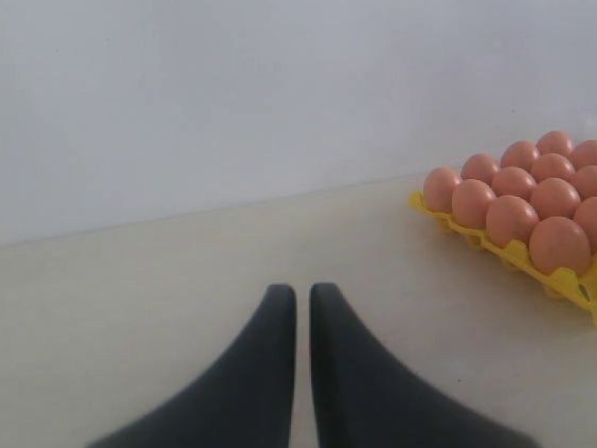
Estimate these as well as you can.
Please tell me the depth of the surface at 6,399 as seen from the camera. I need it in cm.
About 34.9 centimeters.
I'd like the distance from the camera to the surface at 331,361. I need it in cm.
About 8.3 centimeters.
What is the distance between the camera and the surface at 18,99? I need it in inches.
About 19.4 inches.
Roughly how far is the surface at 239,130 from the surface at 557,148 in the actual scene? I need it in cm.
About 30.8 centimeters.
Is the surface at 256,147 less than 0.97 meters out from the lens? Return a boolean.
True
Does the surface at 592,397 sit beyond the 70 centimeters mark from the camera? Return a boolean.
False
